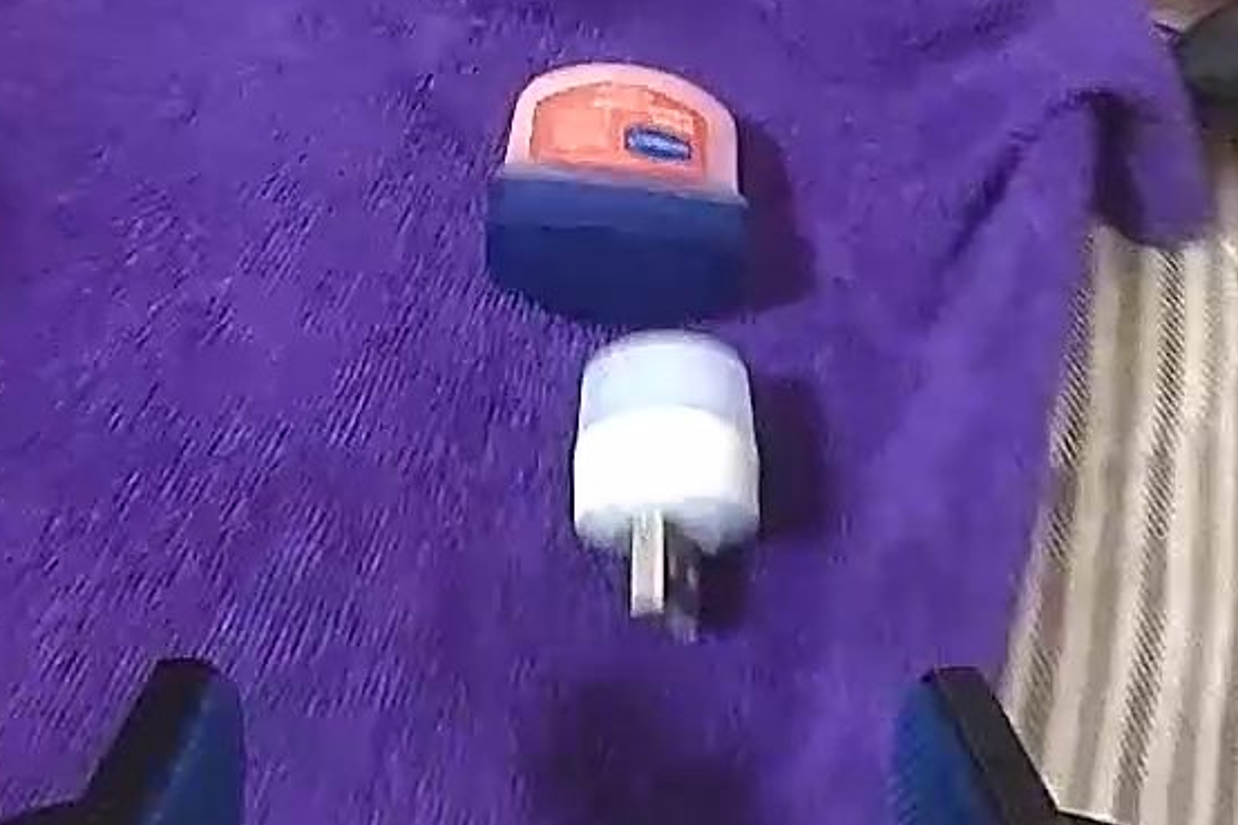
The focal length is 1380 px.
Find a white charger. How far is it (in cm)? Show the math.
Location: (671, 472)
Edges: (665, 334), (665, 624)
Apparent size = 624 - 334 = 290 px
Actual size ~ 3.6 cm
Distance from the camera = focal length * actual size / apparent size = 1380 * 3.6 / 290 = 17.1 cm
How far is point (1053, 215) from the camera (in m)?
0.178
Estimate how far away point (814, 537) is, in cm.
18.4
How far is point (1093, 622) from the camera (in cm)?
18.6
